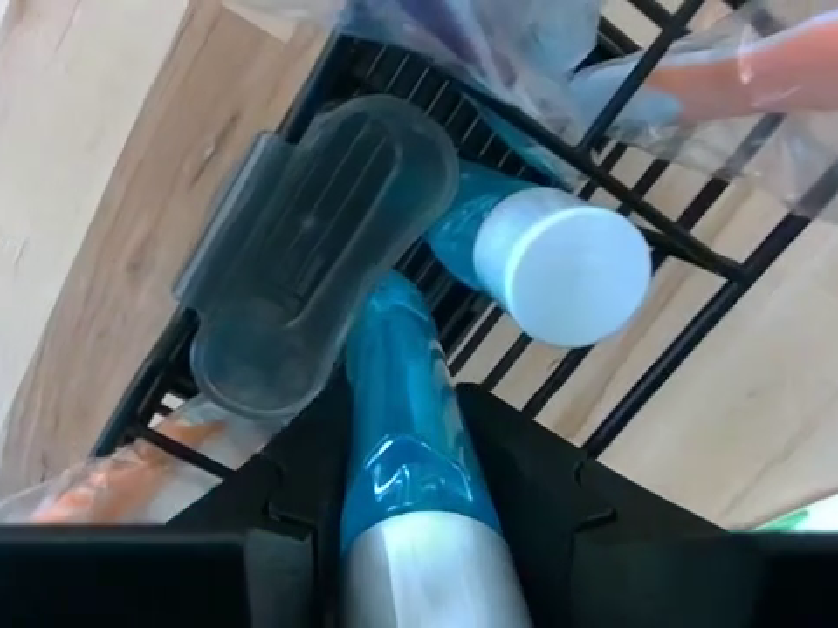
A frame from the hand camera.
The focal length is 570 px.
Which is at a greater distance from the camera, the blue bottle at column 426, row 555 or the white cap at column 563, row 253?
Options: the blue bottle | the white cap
the white cap
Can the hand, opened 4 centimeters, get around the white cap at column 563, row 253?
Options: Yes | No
Yes
